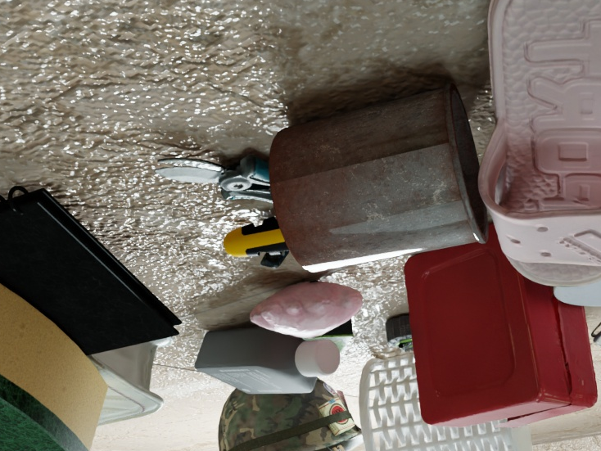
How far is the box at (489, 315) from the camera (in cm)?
63.8
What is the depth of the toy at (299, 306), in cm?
70.9
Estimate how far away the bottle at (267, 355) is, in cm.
79.9
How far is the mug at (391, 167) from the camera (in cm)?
44.3
